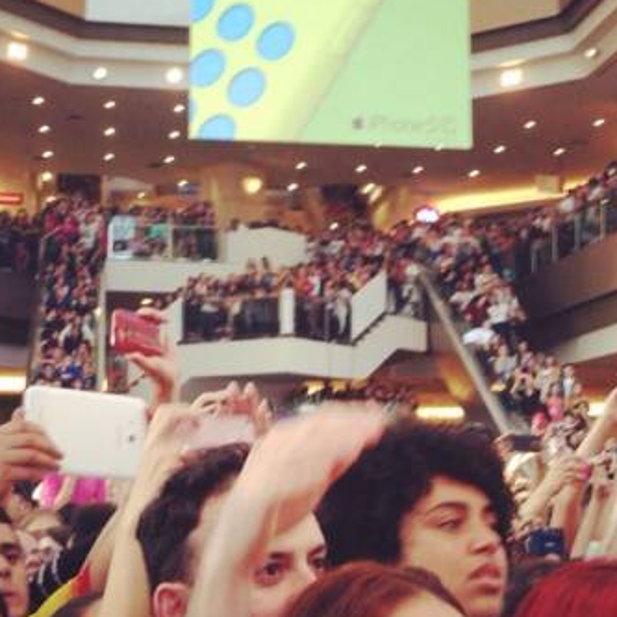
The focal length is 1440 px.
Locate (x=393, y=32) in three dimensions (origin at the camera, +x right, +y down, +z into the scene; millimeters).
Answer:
(659, -2135, 11144)

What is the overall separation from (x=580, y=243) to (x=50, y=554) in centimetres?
1546

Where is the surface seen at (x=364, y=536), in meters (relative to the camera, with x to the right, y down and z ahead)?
(0.09, 0.38, 2.39)

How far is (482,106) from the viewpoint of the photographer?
21.7 metres

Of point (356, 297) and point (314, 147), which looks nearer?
point (356, 297)

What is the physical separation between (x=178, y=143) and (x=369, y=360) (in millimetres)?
7050

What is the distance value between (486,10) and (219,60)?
36.4 ft

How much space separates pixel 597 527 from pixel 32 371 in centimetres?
1366

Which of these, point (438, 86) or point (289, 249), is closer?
point (438, 86)

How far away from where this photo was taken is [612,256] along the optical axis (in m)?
18.1

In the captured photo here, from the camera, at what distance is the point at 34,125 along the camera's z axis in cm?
2295

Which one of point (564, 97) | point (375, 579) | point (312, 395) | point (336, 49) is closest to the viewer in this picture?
point (375, 579)

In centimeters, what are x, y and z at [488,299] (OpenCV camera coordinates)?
(230, -12, 1846)

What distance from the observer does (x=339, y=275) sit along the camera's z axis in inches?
777

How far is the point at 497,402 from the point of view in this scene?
661 inches

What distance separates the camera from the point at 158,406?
2.74 metres

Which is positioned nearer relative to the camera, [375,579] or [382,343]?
[375,579]

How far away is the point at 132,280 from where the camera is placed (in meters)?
19.8

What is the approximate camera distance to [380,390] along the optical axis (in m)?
18.0

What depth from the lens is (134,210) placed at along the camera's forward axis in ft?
70.6

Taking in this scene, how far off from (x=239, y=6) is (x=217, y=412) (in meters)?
8.55

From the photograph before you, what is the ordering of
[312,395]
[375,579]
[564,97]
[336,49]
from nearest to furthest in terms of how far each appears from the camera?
[375,579] → [336,49] → [312,395] → [564,97]

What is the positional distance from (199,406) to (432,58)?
8887 millimetres
